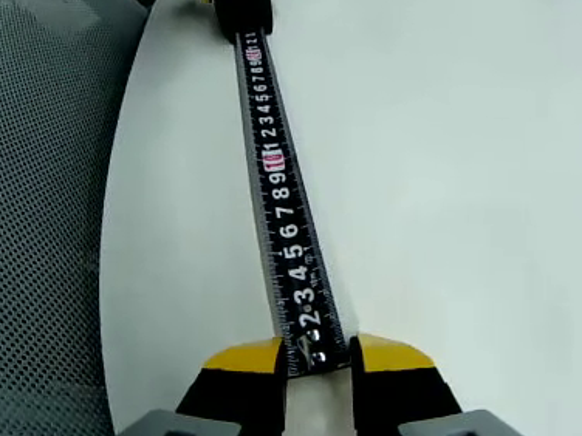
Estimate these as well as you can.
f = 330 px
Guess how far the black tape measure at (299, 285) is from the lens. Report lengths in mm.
Depth: 131 mm.
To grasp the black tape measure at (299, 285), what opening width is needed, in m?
I'd put it at 0.025 m.
